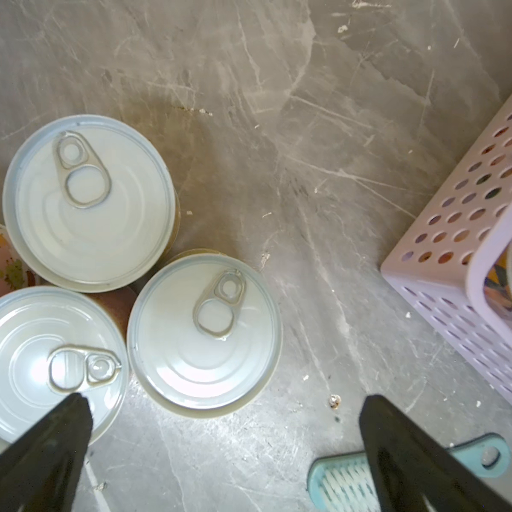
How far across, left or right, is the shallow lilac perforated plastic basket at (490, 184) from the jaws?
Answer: 15.6 cm right
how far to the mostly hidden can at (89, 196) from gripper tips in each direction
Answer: 6.1 cm left, 4.9 cm up and 6.5 cm forward
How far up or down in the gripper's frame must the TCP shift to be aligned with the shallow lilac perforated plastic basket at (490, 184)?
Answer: 4.4 cm up
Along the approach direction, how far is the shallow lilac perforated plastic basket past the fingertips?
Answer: 10.1 cm
